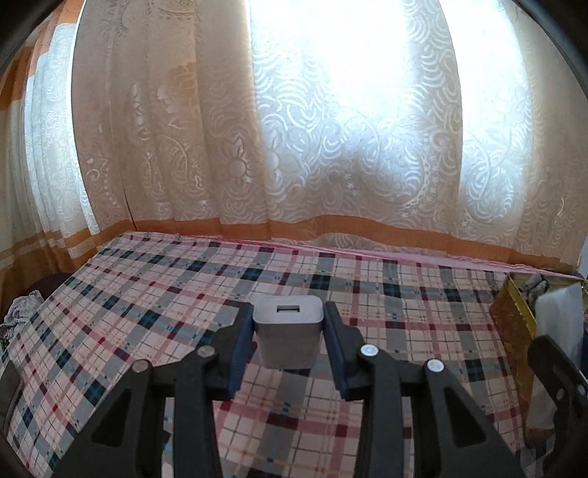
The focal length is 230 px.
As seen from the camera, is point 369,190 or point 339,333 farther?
point 369,190

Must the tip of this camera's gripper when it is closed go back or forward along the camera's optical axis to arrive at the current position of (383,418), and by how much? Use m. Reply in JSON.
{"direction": "back", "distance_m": 0.084}

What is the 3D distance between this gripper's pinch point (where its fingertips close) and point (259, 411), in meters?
0.083

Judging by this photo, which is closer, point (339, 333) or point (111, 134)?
point (339, 333)

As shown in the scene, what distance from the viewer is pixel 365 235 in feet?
1.076

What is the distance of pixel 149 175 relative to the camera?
0.329 m

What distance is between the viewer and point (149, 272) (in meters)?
0.286

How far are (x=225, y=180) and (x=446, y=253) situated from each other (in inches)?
13.97

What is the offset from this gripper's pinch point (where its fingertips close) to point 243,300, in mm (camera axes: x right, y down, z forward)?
(-49, 19, 108)

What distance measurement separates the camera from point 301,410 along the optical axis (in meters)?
0.133

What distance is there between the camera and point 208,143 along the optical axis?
10.74 inches

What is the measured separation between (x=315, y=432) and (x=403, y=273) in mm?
217

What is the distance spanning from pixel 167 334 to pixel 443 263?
0.361m

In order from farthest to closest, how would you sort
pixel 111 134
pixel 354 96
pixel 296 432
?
pixel 111 134 → pixel 354 96 → pixel 296 432

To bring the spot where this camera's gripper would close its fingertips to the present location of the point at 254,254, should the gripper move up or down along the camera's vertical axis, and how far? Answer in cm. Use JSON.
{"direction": "up", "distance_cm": 3.0}

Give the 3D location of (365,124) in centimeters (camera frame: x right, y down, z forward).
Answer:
(10.4, -16.9, 25.3)

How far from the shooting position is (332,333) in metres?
0.094

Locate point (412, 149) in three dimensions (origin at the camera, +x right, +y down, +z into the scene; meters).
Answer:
(0.154, -0.126, 0.227)

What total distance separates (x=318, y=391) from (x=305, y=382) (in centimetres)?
1.2

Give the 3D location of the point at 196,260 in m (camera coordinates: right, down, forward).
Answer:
(-0.134, 0.013, 0.312)

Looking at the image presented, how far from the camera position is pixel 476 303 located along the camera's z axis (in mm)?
201

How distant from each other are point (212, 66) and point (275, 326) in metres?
0.304

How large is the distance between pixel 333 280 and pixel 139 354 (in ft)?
0.755

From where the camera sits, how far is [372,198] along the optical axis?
0.973 ft

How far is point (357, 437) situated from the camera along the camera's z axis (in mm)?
110

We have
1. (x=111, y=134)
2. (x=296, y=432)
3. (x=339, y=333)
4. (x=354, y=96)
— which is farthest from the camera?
(x=111, y=134)
